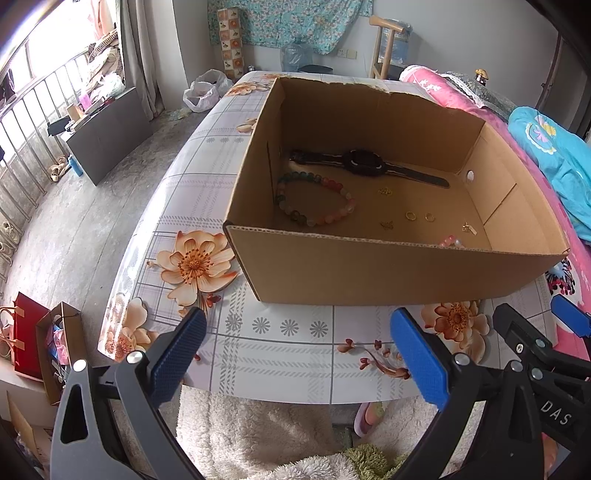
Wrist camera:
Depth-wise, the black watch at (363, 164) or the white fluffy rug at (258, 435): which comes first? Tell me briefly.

The white fluffy rug, I think.

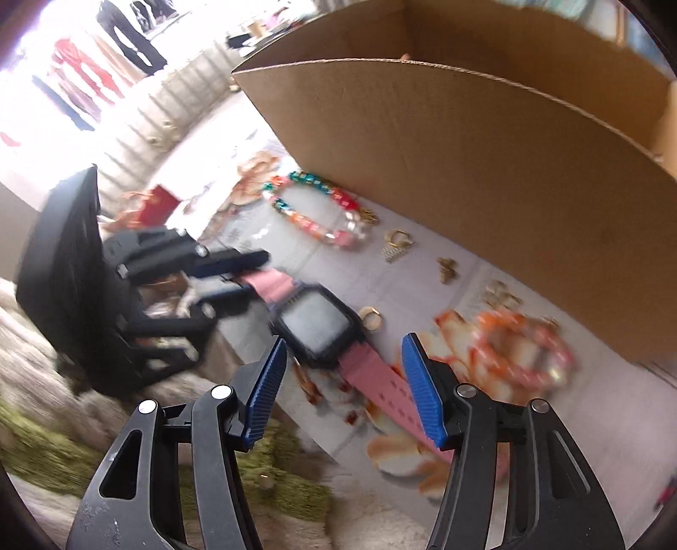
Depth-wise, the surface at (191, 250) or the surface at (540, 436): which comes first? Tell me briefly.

The surface at (540, 436), I think.

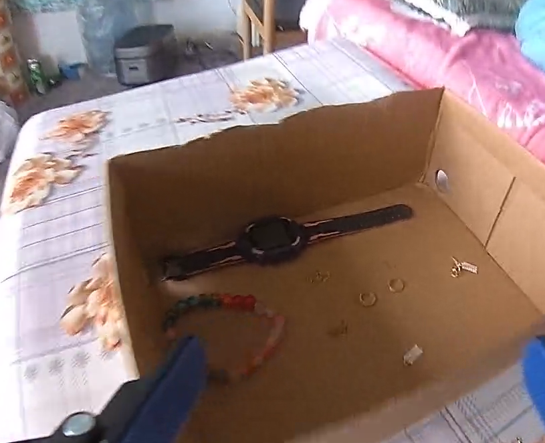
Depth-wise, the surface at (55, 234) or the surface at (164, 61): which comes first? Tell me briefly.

The surface at (55, 234), I think.

